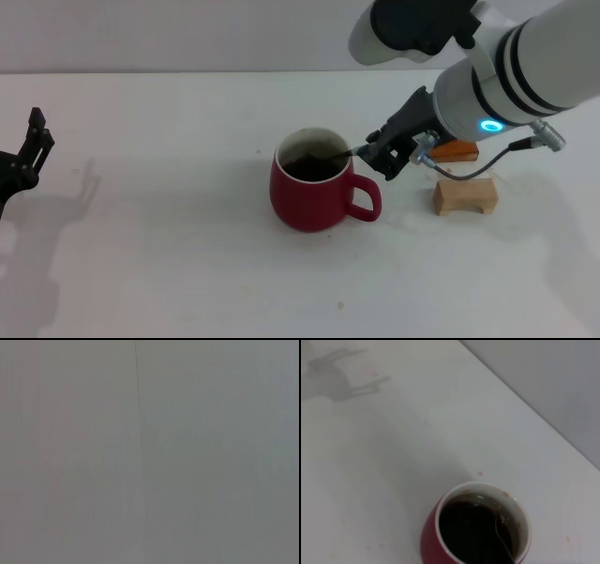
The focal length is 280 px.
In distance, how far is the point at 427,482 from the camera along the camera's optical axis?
1.100 feet

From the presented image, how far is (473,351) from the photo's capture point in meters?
0.481

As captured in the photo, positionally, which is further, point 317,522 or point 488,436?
point 488,436

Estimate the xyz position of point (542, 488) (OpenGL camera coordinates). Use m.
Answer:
(0.113, -0.046, -0.362)

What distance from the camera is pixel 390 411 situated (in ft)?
1.261

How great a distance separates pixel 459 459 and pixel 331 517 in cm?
16.0

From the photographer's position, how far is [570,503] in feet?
1.173

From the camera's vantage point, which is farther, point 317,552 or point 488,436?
point 488,436

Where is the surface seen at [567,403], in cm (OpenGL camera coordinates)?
(15.0, 6.6, -37.7)

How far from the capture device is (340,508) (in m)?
0.300

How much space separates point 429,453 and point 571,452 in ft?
0.667

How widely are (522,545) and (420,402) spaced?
0.249 m

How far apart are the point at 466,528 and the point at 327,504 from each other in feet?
0.483

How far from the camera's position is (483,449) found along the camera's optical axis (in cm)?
37.8

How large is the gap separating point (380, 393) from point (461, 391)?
119 mm

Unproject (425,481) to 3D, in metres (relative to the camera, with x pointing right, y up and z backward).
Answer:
(-0.034, -0.034, -0.336)

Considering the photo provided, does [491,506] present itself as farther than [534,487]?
No

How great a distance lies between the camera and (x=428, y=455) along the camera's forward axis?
0.356m

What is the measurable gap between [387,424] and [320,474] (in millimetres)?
102

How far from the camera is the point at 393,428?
1.212 feet

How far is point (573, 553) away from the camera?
32.2cm
